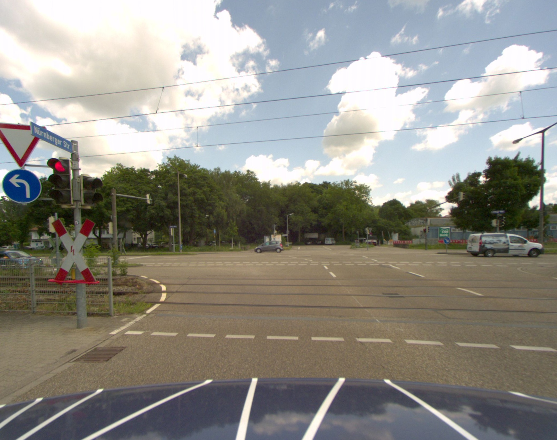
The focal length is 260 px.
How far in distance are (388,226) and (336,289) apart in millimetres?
59797

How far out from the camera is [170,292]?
27.5ft

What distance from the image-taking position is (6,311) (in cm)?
527

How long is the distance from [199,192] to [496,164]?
41698 millimetres

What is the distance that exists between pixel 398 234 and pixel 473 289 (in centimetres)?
5840

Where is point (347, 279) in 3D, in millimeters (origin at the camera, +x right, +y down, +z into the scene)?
(2742, 2438, 10635)

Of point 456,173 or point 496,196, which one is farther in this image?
point 456,173

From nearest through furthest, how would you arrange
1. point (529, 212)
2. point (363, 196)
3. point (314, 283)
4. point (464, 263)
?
point (314, 283)
point (464, 263)
point (529, 212)
point (363, 196)

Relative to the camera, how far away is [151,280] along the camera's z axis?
1117cm

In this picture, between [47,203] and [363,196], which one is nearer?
[47,203]

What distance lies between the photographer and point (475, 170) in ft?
133

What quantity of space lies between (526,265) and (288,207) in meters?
63.5

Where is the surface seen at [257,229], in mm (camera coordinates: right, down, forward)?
(-5035, 2230, 57710)

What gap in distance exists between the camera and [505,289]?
8414 mm

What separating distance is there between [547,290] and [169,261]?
73.6ft

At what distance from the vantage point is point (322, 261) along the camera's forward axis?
17.8 m

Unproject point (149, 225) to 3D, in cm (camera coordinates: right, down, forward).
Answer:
(-2165, 96, 4105)

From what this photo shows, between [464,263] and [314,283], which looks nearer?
[314,283]

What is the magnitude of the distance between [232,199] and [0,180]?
5148 centimetres

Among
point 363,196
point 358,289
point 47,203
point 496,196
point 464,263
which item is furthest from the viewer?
point 363,196

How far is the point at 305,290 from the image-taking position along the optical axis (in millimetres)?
8324

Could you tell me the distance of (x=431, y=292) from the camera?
7943 millimetres

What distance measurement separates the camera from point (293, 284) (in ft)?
31.3
